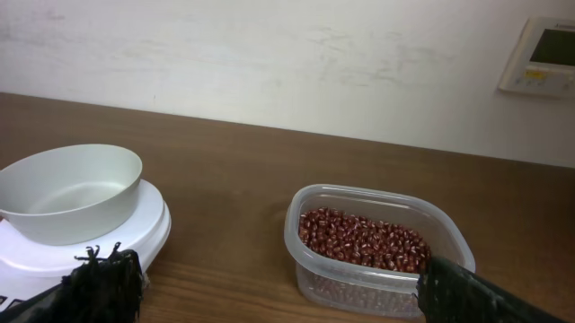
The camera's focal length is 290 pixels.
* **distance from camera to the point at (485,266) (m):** 0.338
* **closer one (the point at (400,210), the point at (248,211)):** point at (400,210)
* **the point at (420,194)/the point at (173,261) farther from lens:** point at (420,194)
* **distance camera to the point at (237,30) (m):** 0.549
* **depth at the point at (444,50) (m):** 0.527
